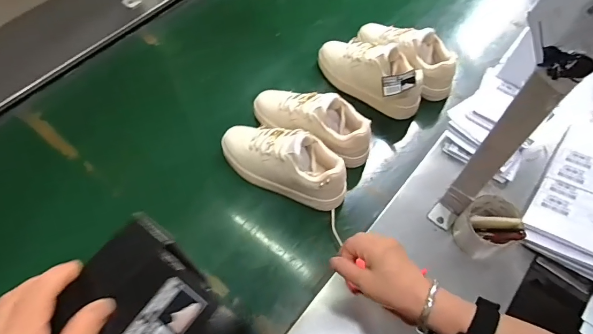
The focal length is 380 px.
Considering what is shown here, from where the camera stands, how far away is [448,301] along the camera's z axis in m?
0.392

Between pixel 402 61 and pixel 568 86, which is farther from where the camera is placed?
pixel 402 61

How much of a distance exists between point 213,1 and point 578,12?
0.882 metres

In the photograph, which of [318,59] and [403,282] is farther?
[318,59]

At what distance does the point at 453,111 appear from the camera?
33.79 inches

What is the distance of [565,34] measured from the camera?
347 mm

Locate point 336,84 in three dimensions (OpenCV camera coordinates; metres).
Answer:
(0.088, -0.181, 0.831)

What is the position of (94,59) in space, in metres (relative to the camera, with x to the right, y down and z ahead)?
(-0.470, -0.252, 0.887)

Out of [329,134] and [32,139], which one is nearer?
[329,134]

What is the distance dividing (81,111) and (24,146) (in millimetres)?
133

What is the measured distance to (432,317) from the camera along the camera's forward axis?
389 mm

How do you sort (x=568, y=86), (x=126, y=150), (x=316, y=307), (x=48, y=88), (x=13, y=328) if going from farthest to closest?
(x=48, y=88)
(x=126, y=150)
(x=316, y=307)
(x=568, y=86)
(x=13, y=328)

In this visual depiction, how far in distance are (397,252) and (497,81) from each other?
53.0 centimetres

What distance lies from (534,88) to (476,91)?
1.453 ft

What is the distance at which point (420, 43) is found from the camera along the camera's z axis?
0.761 m

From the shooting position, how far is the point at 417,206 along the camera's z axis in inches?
26.88

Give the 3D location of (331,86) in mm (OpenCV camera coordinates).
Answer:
(76, -176, 837)

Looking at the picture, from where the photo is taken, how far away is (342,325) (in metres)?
0.578

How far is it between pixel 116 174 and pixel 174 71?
300 mm

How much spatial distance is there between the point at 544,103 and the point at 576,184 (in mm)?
346

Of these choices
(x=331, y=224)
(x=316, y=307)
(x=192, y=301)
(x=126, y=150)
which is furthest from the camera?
(x=126, y=150)

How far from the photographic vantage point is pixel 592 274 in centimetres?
58.1

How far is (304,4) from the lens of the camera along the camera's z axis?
3.282 ft
